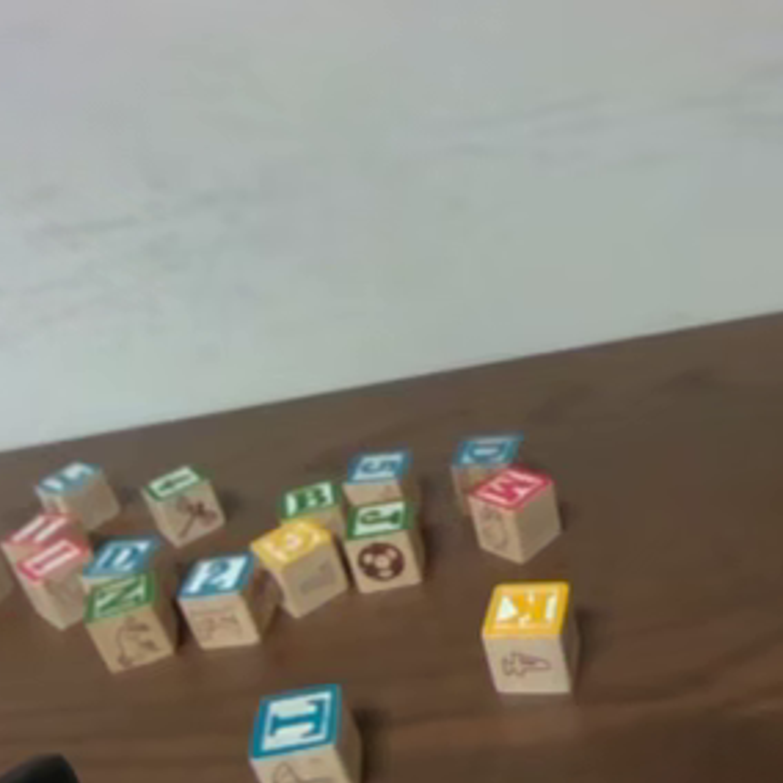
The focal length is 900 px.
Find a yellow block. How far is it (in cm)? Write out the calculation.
Position in the image: (530, 638)
Edges: (526, 583), (526, 693)
Apparent size = 693 - 583 = 110 px
Real size: about 4.2 cm
Depth = focal length * real size / apparent size = 900 * 4.2 / 110 = 34.4 cm
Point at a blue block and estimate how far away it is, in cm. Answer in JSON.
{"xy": [304, 734], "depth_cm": 30.5}
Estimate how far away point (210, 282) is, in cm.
58.9
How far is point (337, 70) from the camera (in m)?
0.525
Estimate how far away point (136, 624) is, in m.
0.393
